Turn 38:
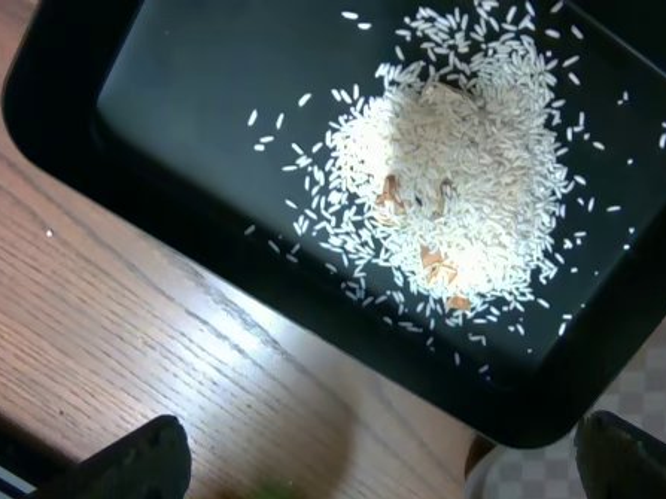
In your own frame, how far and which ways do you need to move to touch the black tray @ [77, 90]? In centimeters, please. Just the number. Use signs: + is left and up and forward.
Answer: (13.1, 5.0, 15.1)
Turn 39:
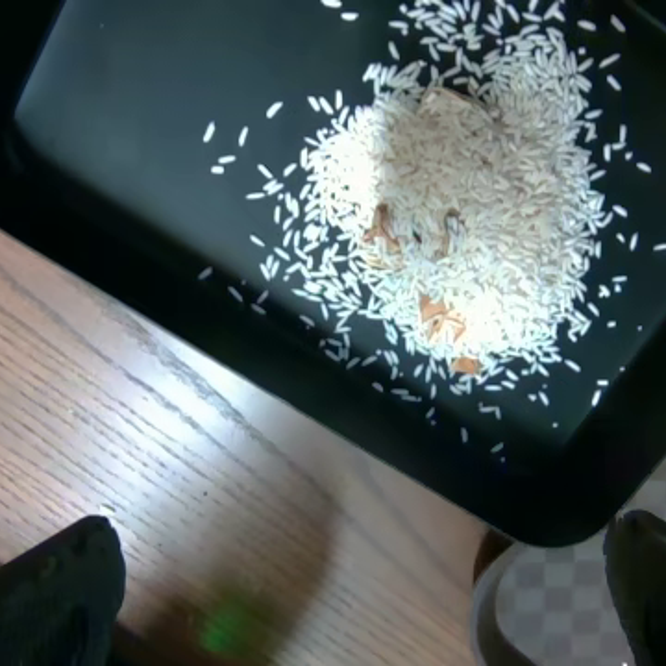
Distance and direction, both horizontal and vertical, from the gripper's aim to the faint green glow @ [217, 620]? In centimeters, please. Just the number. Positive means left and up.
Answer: (6.4, -16.5)
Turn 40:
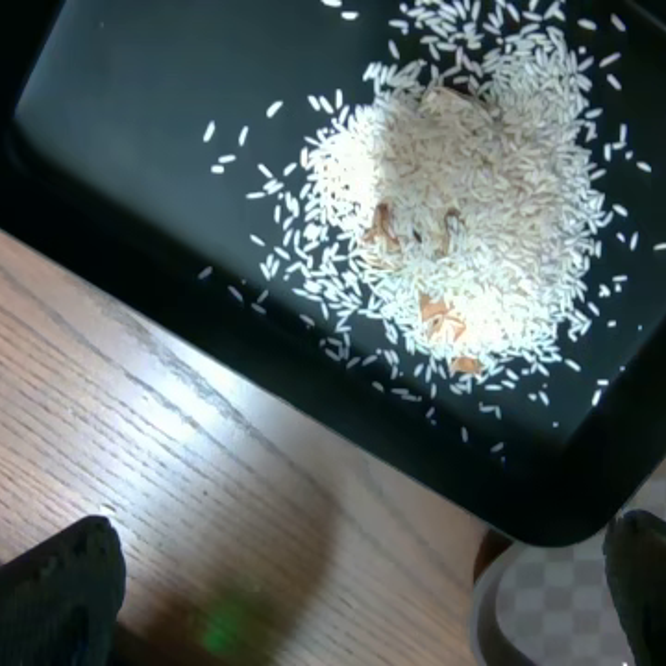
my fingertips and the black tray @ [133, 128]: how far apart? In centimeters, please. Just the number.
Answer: 18.4
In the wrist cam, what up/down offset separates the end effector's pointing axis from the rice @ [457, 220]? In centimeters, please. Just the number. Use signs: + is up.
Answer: 1.3
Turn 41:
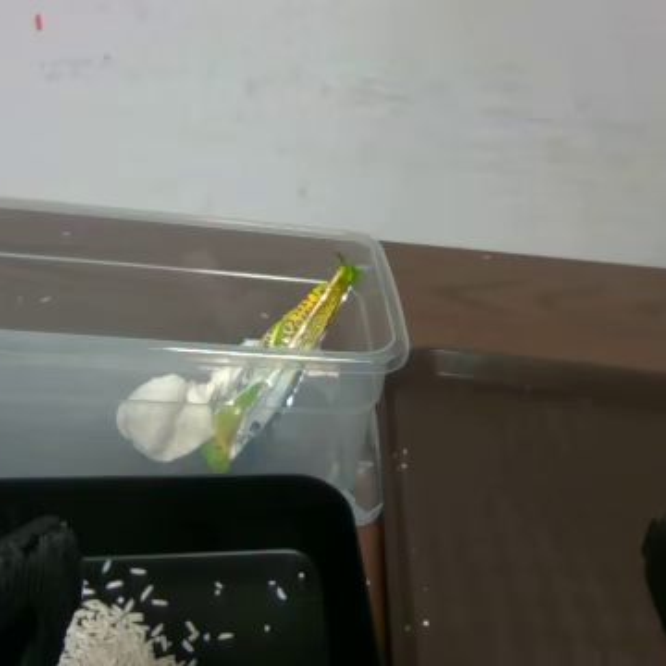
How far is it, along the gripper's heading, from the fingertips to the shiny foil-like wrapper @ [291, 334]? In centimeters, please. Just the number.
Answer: 22.7
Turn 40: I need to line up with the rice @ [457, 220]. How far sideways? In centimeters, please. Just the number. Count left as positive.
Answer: -3.6
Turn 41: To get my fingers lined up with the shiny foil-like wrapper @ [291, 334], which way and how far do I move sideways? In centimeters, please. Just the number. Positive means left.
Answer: 3.8
